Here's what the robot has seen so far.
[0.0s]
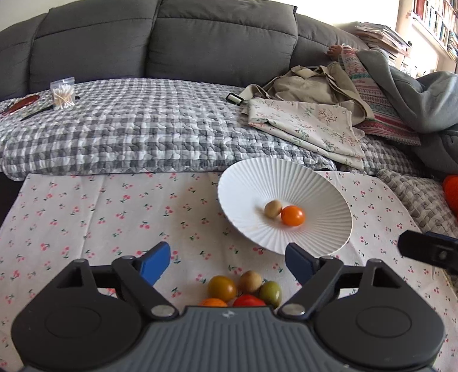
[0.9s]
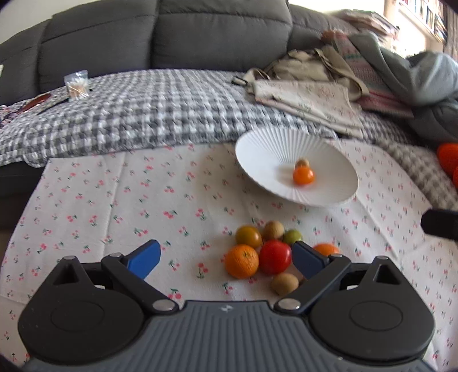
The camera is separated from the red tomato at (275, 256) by 21.9 cm.
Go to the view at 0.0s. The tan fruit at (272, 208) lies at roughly 33.3 cm from the camera.
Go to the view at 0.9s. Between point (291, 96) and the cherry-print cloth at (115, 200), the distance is 48.8 cm.
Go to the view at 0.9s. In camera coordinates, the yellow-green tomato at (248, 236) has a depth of 24.1 cm.
